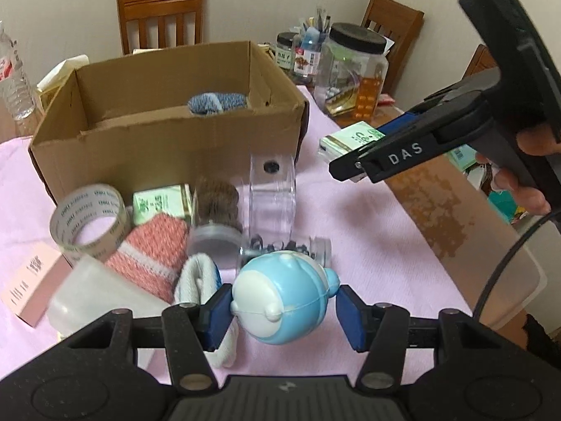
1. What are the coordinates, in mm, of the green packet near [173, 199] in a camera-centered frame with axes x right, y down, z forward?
(-116, -19, 304)
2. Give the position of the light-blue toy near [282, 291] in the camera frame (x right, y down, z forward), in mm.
(-2, 30, 124)
